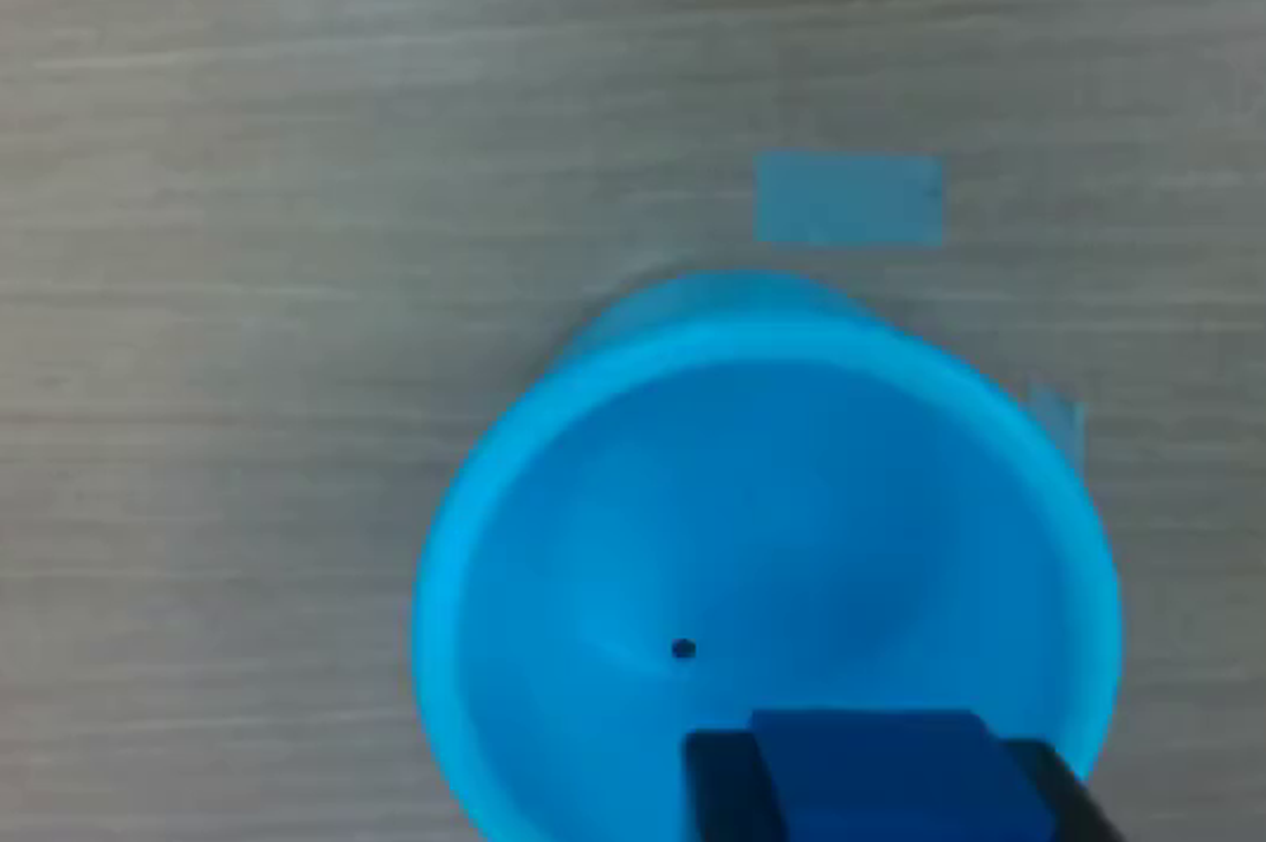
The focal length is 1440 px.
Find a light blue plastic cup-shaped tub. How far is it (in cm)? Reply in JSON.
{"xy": [753, 500], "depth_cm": 27.3}
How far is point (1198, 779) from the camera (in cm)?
28.8
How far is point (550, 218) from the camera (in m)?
0.27
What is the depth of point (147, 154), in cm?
26.9
